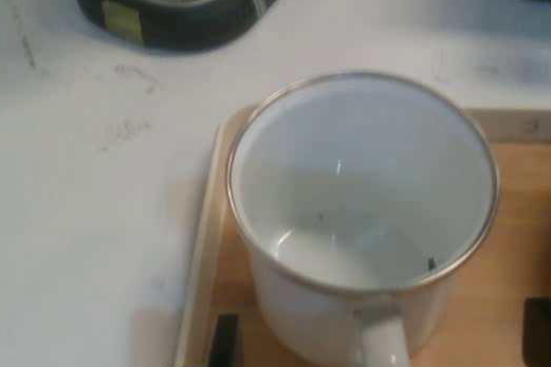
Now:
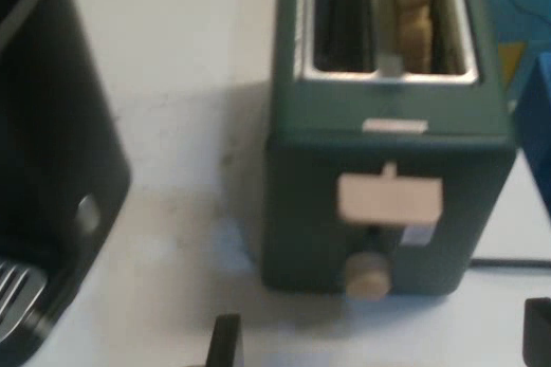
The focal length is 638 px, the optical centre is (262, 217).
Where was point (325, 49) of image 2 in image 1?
out of view
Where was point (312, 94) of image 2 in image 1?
out of view
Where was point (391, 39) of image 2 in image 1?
out of view
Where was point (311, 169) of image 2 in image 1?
out of view
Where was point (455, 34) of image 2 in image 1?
out of view
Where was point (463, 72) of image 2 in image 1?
out of view
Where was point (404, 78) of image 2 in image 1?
out of view
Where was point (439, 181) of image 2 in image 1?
out of view
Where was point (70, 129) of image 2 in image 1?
out of view
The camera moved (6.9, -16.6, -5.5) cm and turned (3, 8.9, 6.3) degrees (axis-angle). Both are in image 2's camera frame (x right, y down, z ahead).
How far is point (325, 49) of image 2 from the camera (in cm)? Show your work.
Same point in image 1: out of view, so can't triangulate
Estimated depth ≈ 47.0 cm
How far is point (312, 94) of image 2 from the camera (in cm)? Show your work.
Same point in image 1: out of view, so can't triangulate
Estimated depth ≈ 32.7 cm
